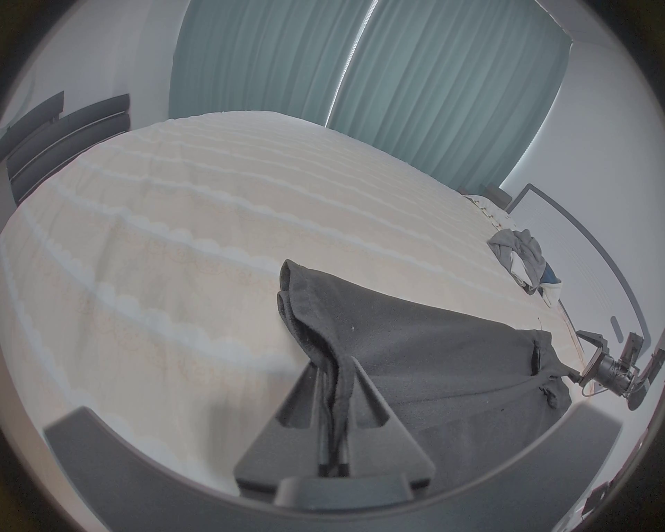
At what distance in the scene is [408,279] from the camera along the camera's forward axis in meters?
0.21

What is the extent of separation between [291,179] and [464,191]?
5.946 ft

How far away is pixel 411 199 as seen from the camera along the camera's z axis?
1.430 feet

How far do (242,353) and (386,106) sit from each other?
162.9 cm

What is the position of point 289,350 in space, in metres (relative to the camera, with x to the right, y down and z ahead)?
(-0.028, 0.057, 0.112)

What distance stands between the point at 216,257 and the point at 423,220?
38.6cm

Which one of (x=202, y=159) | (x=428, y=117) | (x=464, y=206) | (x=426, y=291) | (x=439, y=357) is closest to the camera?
(x=439, y=357)

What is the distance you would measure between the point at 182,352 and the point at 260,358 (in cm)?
5.0

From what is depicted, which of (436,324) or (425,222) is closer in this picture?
(436,324)

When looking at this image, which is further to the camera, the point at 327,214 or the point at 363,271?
the point at 327,214

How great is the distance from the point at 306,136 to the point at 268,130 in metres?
0.14

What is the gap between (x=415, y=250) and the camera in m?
0.26

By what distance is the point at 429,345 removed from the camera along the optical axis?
0.14 m

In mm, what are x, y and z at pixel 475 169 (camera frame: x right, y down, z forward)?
(1315, -884, 1241)

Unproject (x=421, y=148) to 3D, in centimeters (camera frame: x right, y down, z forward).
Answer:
(73.7, -96.4, 121.9)

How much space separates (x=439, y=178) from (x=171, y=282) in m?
1.86

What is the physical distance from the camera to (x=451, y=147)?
115.5 centimetres

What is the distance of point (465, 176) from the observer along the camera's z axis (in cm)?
131.7

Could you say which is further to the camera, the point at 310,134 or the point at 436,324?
the point at 310,134

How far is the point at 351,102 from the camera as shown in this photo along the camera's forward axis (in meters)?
1.05

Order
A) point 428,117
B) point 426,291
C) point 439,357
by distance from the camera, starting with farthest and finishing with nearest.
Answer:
1. point 428,117
2. point 426,291
3. point 439,357

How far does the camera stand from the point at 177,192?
6.59 inches

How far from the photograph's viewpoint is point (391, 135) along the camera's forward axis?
1.19 meters
